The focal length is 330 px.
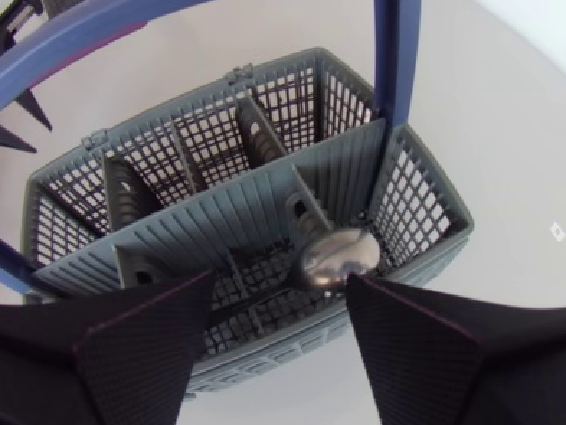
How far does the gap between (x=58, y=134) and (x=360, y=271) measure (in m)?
0.421

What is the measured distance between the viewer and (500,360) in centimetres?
4.1

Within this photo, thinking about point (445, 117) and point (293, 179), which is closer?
point (293, 179)

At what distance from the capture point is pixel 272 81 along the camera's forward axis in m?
0.206

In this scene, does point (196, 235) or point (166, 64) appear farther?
point (166, 64)

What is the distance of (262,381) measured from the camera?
21.3cm

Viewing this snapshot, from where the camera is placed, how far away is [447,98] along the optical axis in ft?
1.060

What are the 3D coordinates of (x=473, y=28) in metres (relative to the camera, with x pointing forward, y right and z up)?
(0.395, 0.304, 0.289)

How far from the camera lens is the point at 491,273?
0.759 ft

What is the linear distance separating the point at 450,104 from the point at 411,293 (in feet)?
1.038

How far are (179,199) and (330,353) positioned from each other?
16.0 centimetres

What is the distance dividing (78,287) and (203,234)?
9.2 cm

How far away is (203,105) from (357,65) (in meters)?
0.240

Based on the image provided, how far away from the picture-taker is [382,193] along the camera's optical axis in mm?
209

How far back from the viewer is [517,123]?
300 mm

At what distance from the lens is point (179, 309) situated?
8.8 cm

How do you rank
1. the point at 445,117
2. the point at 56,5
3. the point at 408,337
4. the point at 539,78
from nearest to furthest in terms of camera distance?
the point at 408,337, the point at 445,117, the point at 539,78, the point at 56,5

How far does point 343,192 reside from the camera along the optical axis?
0.205 meters

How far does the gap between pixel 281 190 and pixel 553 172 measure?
313 mm

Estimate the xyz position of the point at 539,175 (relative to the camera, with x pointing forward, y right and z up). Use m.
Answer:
(0.267, 0.272, 0.036)

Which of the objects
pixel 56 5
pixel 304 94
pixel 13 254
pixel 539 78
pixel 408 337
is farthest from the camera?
pixel 56 5

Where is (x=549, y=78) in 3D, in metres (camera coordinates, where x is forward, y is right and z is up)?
(0.336, 0.399, 0.193)
